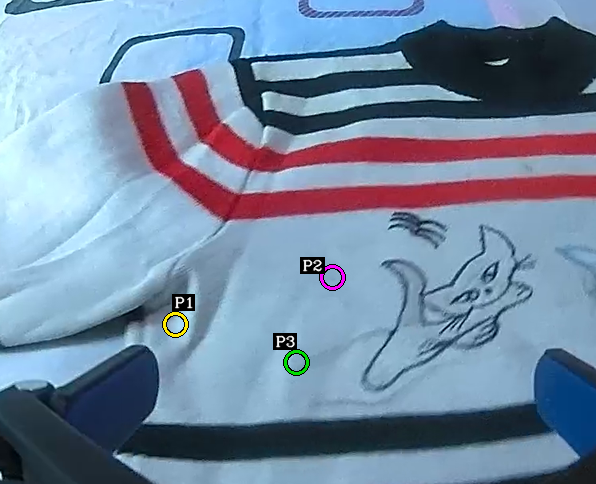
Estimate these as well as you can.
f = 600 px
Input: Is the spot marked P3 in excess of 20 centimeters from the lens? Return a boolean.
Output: true
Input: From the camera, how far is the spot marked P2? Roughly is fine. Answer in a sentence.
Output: The z-distance from the camera to the spot marked P2 is 28 centimeters.
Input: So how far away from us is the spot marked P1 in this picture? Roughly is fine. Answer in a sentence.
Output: Seen from the camera, the spot marked P1 lies at a depth of 27 centimeters.
